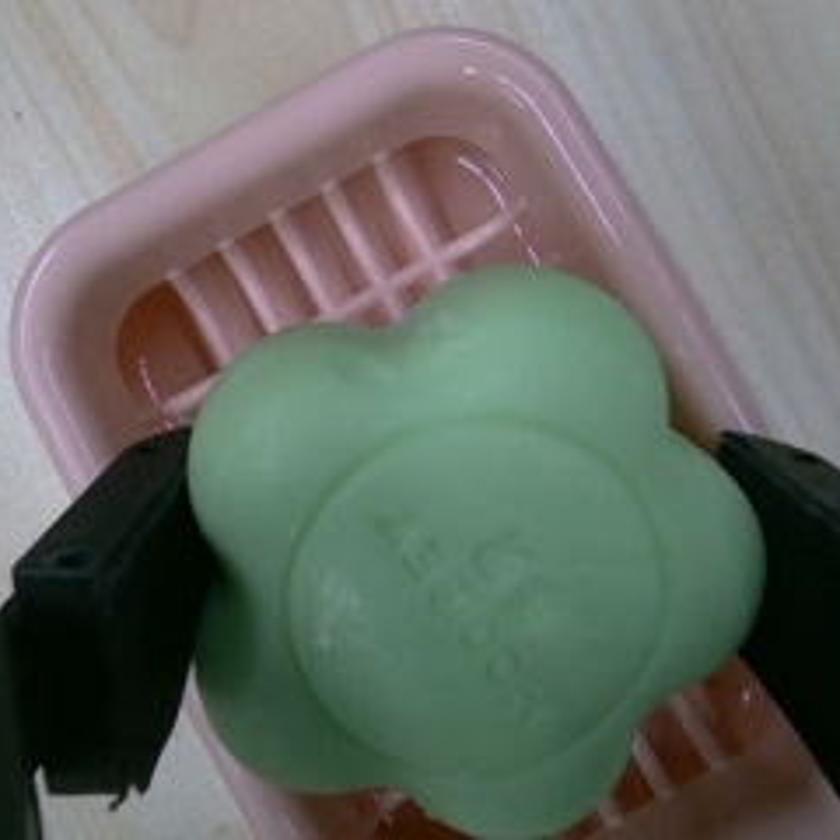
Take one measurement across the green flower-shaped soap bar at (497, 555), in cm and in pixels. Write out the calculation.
True size ≈ 5.5 cm
Edge pixels: (199, 651), (726, 482)
Apparent size = √((726 − 199)² + (651 − 482)²) = 553 px
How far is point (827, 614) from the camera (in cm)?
7.4
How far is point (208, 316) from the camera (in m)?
0.114
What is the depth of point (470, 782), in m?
0.067
